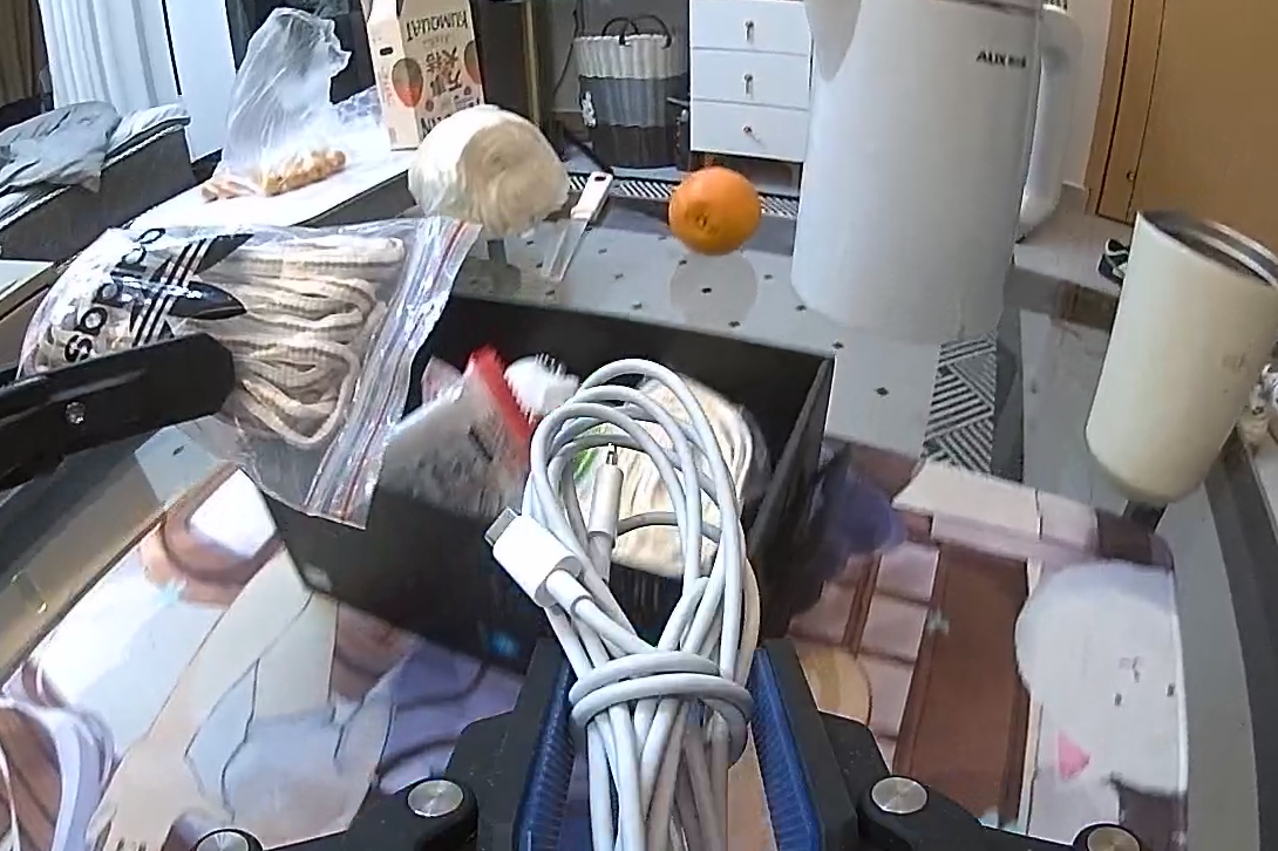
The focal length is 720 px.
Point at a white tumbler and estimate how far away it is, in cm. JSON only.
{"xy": [1205, 300], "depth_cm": 22.3}
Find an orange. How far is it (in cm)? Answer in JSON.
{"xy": [718, 205], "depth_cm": 46.3}
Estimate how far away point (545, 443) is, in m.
0.140
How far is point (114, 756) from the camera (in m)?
0.195
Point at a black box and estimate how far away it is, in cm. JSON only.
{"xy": [425, 571], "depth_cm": 21.3}
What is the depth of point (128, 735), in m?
0.203
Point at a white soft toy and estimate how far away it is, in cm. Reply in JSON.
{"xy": [483, 169], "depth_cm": 50.3}
